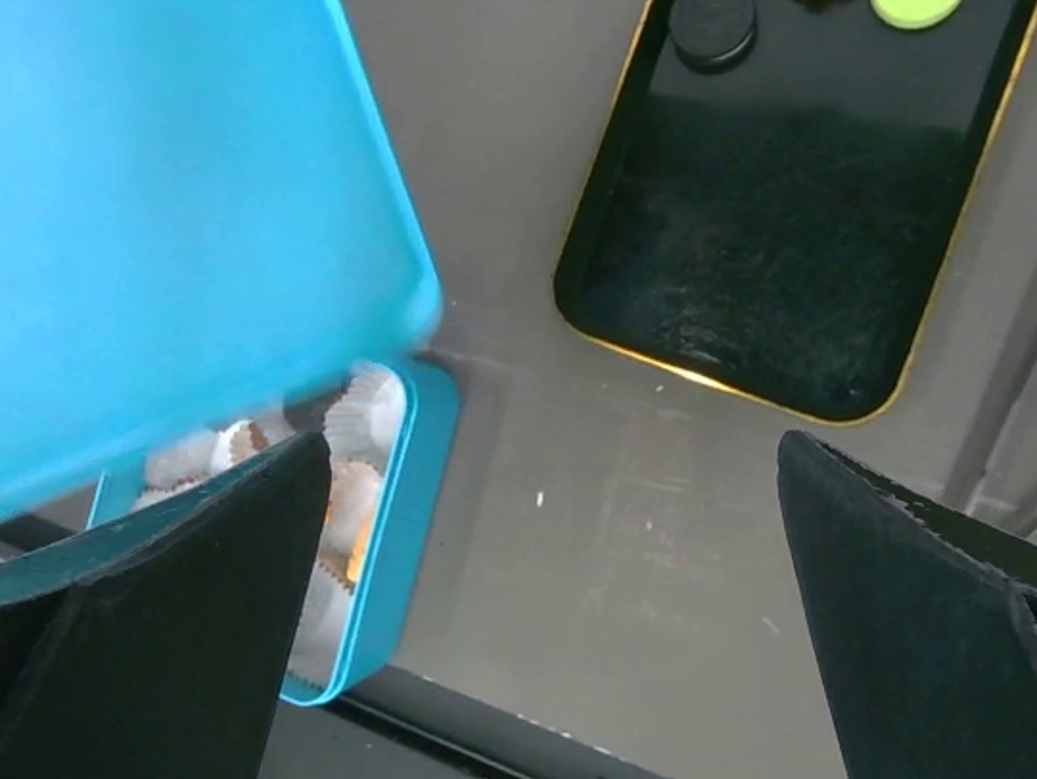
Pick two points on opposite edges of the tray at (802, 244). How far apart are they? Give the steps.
Actual span ≈ 18.0 cm
Edge pixels: (639, 38), (978, 162)
Apparent span = sqrt((978 - 639)^2 + (162 - 38)^2) = 361 px
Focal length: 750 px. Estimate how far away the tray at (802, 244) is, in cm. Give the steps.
Distance = focal length * actual span / apparent span = 750 * 18.0 / 361 = 37.4 cm
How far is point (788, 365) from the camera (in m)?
0.378
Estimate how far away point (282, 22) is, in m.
0.192
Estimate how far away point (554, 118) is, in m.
0.427
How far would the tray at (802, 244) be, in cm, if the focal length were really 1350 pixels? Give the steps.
Distance = focal length * actual span / apparent span = 1350 * 18.0 / 361 = 67.3 cm
